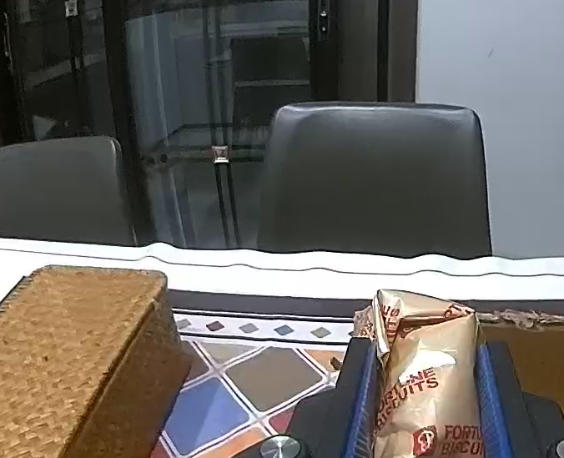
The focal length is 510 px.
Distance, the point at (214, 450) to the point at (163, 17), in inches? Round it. ~54 inches
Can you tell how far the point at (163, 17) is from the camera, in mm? ~1444 millimeters
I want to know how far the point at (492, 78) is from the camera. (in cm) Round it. ~117 centimeters
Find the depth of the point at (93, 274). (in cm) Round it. ~45 centimeters
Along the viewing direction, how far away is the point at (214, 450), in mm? ~377 millimeters
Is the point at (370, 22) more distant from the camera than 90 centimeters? Yes
